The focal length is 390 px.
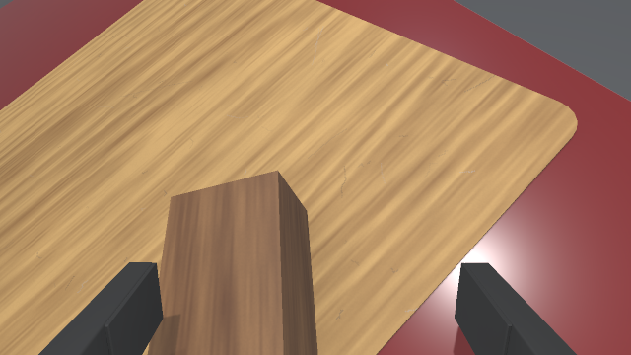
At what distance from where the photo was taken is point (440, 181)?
0.579 ft

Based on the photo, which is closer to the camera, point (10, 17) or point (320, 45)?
point (320, 45)

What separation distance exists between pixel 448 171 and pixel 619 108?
0.254 ft

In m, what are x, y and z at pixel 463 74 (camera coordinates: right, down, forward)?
(0.078, -0.054, 0.204)

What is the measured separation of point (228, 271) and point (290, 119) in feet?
0.357

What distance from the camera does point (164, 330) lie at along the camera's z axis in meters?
0.137

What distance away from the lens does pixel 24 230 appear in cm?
24.6

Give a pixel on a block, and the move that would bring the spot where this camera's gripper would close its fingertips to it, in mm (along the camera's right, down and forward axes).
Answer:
(237, 272), offset (-26, -2, 15)

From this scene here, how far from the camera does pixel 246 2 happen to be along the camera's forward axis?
0.305 m

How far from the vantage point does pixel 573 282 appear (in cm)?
14.1

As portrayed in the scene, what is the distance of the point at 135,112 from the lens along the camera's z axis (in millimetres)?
274

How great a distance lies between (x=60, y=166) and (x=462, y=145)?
0.260 m

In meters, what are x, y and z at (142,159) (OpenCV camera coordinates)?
(-0.110, -0.012, 0.246)

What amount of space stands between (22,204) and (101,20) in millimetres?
201

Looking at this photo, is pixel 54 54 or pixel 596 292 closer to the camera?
pixel 596 292

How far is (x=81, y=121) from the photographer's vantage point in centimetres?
28.9

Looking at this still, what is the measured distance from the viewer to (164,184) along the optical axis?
0.229 metres
